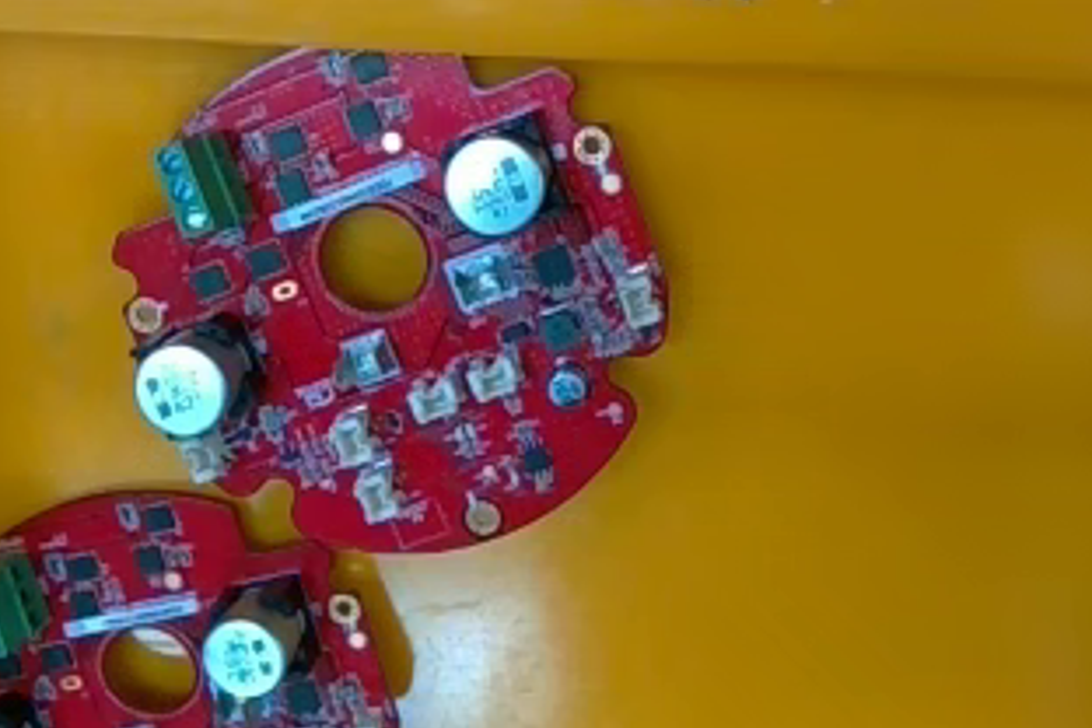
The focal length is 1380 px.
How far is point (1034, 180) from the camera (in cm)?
23.8
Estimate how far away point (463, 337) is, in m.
0.240
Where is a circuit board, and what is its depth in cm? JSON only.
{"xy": [533, 243], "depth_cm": 23.4}
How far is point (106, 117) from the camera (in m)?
0.236
